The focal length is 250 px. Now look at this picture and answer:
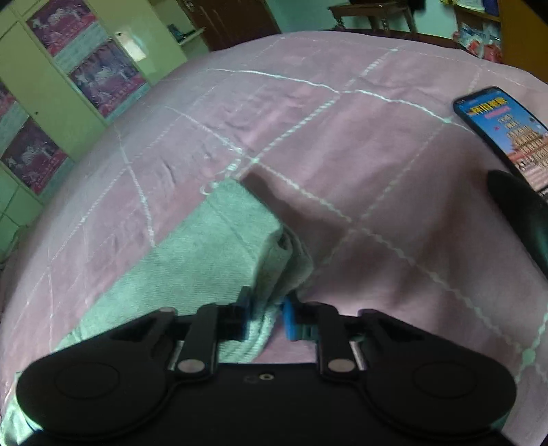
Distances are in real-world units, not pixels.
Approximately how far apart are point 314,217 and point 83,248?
1.400ft

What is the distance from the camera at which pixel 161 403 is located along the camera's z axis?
4.2 cm

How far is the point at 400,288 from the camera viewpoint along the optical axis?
14.3 cm

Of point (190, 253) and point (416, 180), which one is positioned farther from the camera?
point (190, 253)

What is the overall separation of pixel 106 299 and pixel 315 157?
0.936 ft

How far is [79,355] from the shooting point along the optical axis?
0.049m

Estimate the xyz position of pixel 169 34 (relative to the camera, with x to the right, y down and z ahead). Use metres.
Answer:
(-0.755, -1.483, 1.330)

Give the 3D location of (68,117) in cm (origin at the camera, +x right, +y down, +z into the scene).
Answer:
(-142.2, -81.5, 121.2)

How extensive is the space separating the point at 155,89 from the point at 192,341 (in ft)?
3.917

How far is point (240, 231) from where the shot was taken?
0.690 feet

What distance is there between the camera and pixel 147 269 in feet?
0.796

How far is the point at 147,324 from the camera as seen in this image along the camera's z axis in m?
0.080

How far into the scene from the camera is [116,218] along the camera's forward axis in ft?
1.188

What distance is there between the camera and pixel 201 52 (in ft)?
6.048

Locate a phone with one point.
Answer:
[507,134]

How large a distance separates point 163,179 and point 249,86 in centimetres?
23.4

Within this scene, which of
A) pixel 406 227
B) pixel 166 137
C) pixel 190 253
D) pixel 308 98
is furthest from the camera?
pixel 166 137

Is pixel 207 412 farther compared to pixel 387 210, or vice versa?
pixel 387 210
